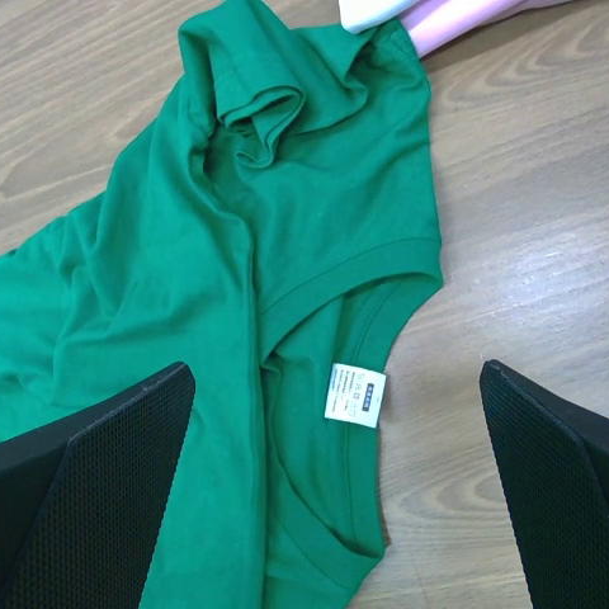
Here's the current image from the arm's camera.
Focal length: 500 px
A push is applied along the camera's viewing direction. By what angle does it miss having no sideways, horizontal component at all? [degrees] 21°
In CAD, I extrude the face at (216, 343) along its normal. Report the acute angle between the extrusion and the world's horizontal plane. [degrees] 79°
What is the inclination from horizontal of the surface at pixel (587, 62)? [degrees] 0°
